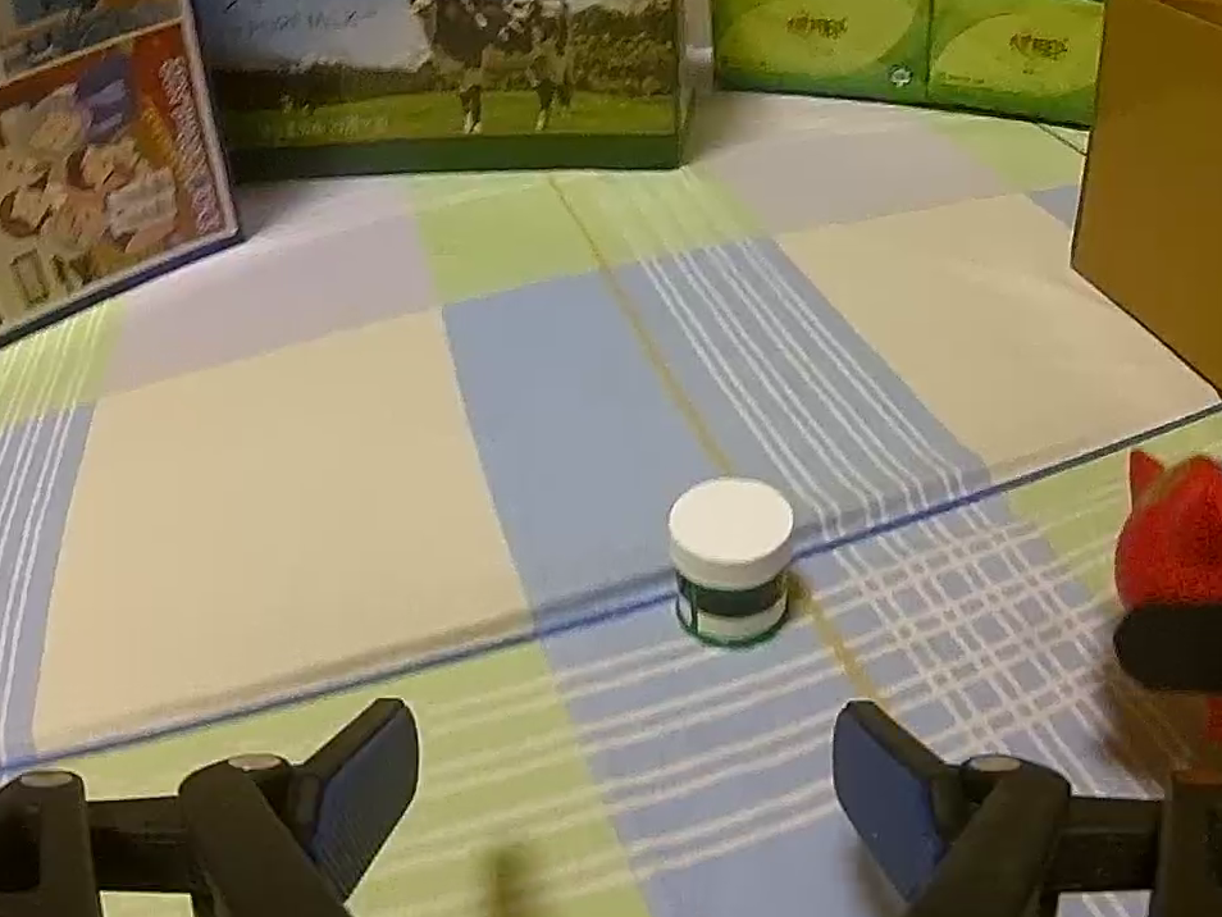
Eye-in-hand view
In which direction, right or left, would the figurine travel across the frame if it were taken away from the middle? Right
If you covered the half of the photo that does show the figurine, which half would stay visible, left or right? Left
